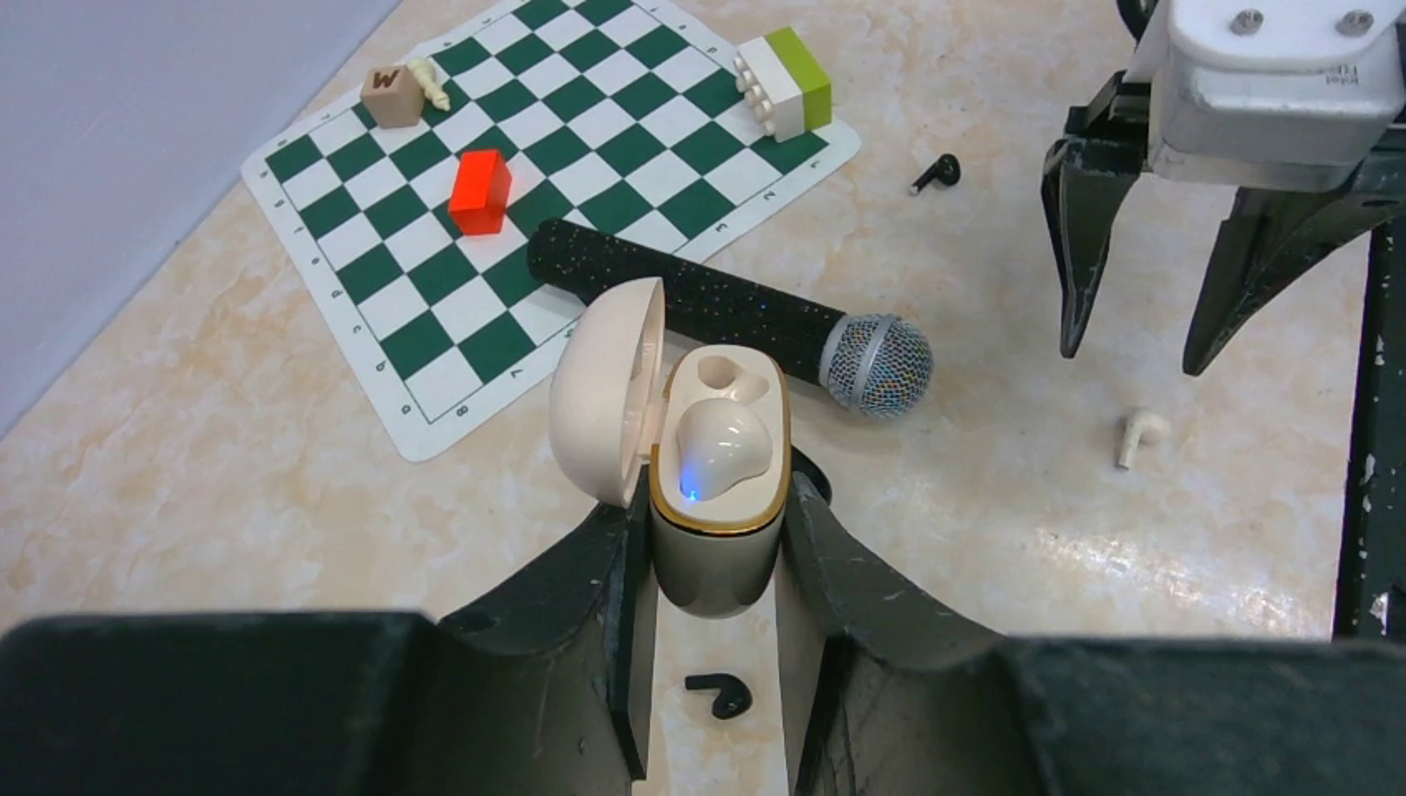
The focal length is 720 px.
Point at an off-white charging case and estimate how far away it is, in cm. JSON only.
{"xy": [612, 427], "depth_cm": 10.7}
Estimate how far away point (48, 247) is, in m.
0.464
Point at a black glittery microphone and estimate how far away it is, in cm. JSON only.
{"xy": [861, 355], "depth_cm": 32.7}
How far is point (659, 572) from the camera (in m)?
0.123
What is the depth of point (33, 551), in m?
0.405
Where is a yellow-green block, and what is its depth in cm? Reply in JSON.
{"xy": [813, 82], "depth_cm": 43.7}
